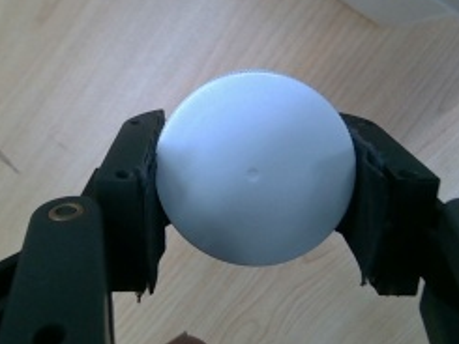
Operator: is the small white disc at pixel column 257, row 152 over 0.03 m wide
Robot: Yes
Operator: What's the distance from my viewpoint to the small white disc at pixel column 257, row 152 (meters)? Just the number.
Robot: 0.088
